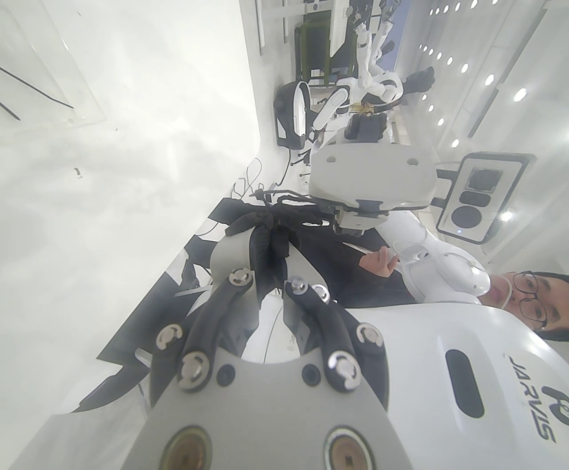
Find out if the spot at pixel (472, 123) is farther than 10 meters from the camera
no
Checking: how far is the spot at pixel (155, 26) from my camera right now? (Unit: meters) A rough figure will do.
0.30
For this image, determine the depth of the spot at pixel (138, 52). (Unit: meters) A rough figure will do.
0.28
